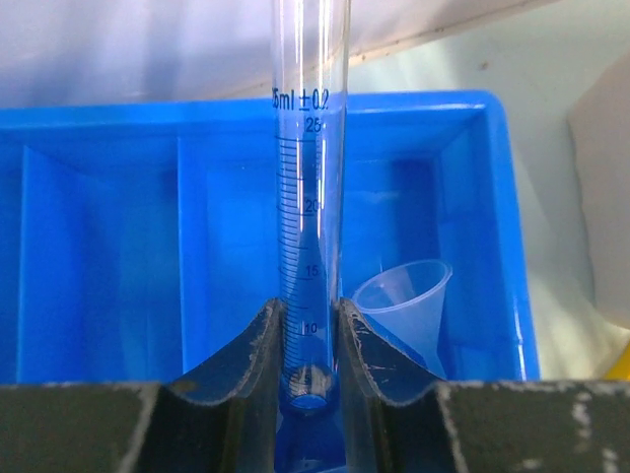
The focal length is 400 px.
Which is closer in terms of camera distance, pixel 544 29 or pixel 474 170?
pixel 474 170

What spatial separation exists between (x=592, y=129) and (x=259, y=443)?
29.7 cm

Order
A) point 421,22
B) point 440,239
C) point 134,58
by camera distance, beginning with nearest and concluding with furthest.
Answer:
point 134,58 < point 440,239 < point 421,22

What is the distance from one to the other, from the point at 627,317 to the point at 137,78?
1.146 feet

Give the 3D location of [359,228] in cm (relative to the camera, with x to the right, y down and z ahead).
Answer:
(3.1, -0.5, 27.1)

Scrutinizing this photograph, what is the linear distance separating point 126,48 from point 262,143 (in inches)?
3.59

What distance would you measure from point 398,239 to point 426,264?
2.6cm

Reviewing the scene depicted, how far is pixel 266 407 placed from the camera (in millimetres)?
92

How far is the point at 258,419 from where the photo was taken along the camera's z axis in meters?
0.08

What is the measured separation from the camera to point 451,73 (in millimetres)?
292

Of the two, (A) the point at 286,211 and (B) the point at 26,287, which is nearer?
(A) the point at 286,211

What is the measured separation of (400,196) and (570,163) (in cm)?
13.2

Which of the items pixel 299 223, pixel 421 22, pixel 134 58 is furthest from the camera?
pixel 421 22

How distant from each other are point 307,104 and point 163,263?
0.20m

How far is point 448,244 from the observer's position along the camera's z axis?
0.26 meters

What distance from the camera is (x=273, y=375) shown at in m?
0.10

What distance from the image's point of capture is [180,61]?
25.1cm

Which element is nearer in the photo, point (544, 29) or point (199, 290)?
point (199, 290)

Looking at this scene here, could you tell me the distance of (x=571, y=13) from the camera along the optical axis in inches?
11.80

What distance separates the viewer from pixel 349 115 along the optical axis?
21.0cm

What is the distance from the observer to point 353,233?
0.27 m

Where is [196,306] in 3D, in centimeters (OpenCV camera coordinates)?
(-6.9, 4.0, 23.1)

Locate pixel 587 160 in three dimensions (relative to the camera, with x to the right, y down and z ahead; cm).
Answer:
(19.1, -5.3, 27.3)
